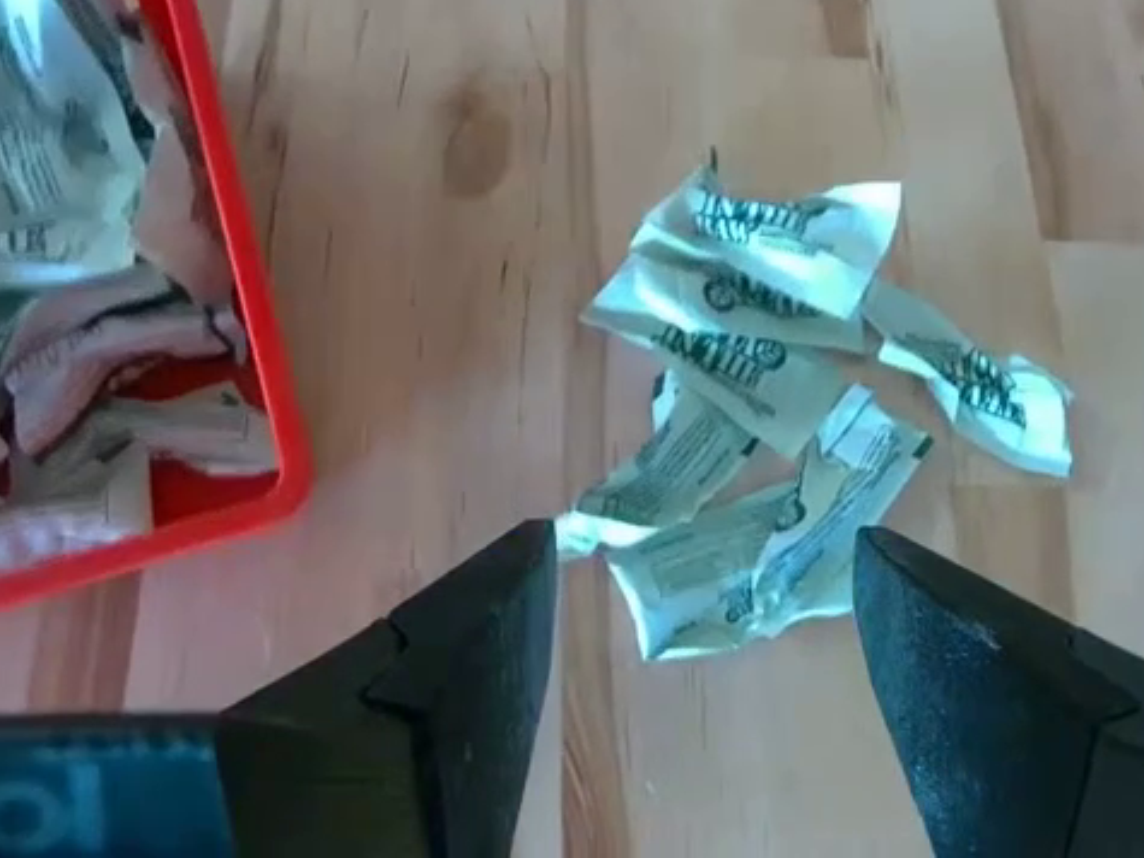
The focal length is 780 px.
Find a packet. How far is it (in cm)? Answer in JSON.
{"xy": [1007, 398], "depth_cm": 19.1}
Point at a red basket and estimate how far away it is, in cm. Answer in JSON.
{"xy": [251, 507], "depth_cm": 11.5}
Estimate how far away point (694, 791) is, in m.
0.163
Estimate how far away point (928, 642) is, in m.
0.085
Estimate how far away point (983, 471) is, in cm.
19.1
